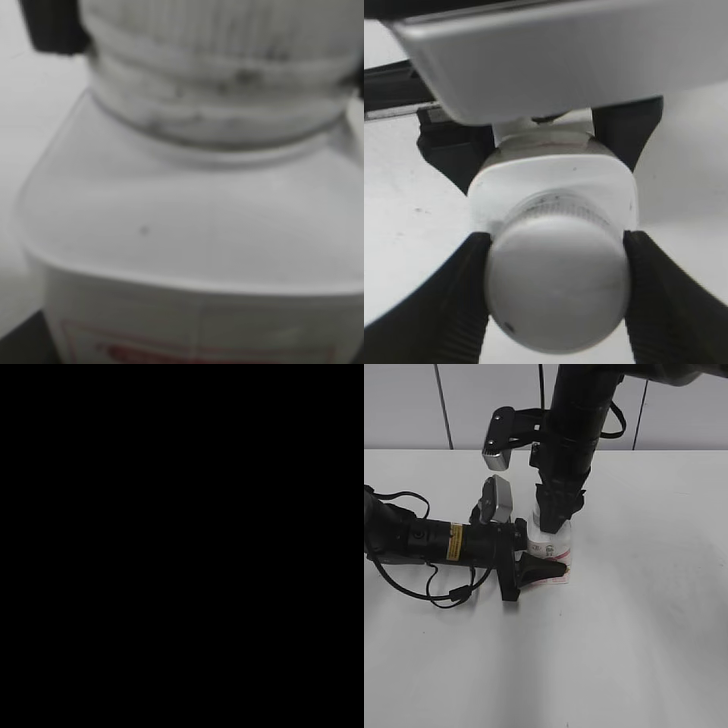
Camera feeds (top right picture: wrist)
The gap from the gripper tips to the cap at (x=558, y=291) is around 2.2 cm.
